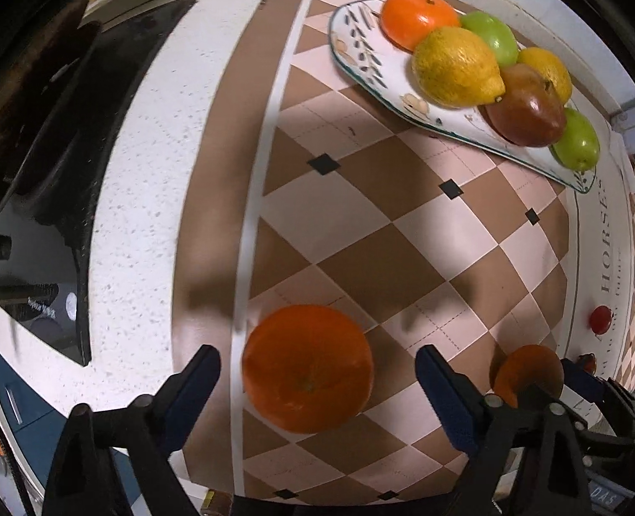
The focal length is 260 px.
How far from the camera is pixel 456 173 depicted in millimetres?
147

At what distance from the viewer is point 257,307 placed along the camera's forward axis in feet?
0.463

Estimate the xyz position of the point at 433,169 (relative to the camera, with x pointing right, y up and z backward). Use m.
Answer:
(0.074, 0.058, -0.146)

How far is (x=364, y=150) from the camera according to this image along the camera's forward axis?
0.146 meters

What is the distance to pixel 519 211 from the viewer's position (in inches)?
5.78

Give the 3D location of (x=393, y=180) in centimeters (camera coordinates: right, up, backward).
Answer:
(4.5, 4.7, -14.6)

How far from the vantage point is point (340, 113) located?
0.147m

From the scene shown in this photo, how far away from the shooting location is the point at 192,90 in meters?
0.147

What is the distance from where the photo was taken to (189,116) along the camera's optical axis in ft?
0.479

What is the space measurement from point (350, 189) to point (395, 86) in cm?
8.4

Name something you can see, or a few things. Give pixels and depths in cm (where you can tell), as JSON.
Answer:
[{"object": "plate", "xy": [359, 43]}, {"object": "cloth", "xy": [373, 249], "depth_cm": 14.4}, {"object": "orange", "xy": [307, 367], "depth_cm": 9.5}]

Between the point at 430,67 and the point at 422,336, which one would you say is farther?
the point at 422,336

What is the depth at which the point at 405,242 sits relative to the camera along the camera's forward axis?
0.473 ft

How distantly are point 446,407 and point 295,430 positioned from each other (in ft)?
0.223

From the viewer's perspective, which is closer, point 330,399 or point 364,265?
point 330,399

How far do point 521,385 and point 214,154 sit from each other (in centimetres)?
24.1

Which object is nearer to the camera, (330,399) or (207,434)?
(330,399)

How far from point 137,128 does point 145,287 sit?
125 mm
